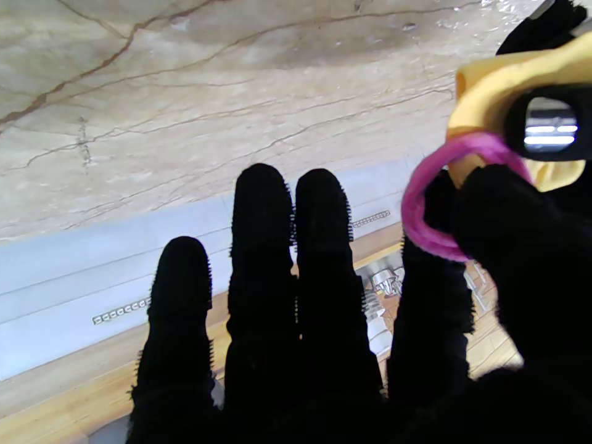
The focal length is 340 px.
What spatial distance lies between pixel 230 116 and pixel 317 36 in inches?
3.24

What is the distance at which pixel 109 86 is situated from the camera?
0.534ft

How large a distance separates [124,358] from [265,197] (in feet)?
1.151

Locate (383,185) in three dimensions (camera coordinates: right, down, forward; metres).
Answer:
(0.152, -0.062, 0.571)

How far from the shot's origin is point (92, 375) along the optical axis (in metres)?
0.356

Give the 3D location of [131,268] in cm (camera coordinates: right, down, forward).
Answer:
(-18.3, 5.2, 39.4)

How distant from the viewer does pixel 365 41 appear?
0.621 feet

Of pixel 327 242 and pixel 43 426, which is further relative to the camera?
pixel 43 426

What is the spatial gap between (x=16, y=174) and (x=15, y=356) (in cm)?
21.6

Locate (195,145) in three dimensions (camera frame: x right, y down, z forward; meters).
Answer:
(-0.074, -0.057, 0.258)

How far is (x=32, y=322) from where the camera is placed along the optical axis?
1.139 feet

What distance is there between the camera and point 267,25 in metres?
0.153

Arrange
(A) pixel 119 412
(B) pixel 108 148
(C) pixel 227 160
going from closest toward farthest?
(B) pixel 108 148
(C) pixel 227 160
(A) pixel 119 412

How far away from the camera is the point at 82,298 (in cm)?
36.9

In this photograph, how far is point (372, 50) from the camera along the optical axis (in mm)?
200

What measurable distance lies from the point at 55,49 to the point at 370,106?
8.92 inches

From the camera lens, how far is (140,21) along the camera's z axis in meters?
0.131

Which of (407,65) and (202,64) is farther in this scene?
(407,65)

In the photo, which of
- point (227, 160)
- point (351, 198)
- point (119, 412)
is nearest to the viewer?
point (227, 160)

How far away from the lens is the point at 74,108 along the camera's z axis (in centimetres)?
17.0

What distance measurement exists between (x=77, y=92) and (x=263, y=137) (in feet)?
0.469

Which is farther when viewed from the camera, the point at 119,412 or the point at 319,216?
the point at 119,412

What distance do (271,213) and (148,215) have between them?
34.0 cm
